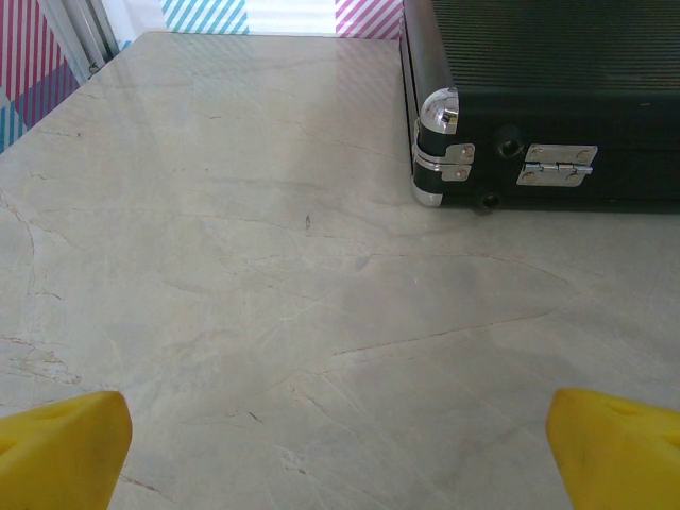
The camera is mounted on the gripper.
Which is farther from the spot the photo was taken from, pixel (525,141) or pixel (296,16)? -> pixel (296,16)
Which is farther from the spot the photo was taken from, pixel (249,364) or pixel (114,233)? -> pixel (114,233)
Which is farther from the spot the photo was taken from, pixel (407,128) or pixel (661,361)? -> pixel (407,128)
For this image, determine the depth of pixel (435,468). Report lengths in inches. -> about 5.7 inches
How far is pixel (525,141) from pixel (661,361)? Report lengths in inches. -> about 4.3 inches
